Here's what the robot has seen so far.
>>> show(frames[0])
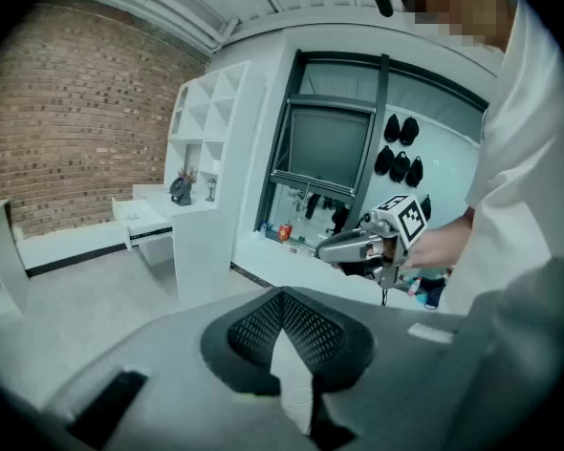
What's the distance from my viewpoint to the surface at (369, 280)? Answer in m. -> ~1.26 meters
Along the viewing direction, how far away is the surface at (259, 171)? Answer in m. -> ~1.33 meters
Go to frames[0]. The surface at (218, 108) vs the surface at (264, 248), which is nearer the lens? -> The surface at (218, 108)
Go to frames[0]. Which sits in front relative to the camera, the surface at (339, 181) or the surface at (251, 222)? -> The surface at (339, 181)
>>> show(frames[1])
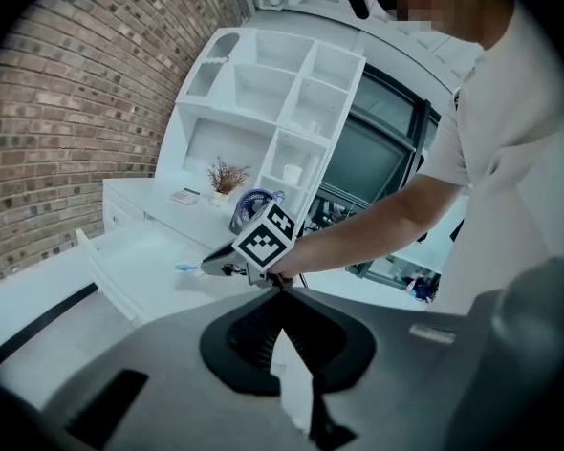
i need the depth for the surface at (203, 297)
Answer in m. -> ~0.36 meters
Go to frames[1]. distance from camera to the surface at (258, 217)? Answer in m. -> ~0.20 meters
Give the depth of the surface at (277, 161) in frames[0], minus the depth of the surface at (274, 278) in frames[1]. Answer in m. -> 1.15 meters
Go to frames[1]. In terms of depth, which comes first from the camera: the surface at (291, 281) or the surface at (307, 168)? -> The surface at (291, 281)
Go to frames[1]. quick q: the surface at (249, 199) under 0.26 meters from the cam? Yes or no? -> No
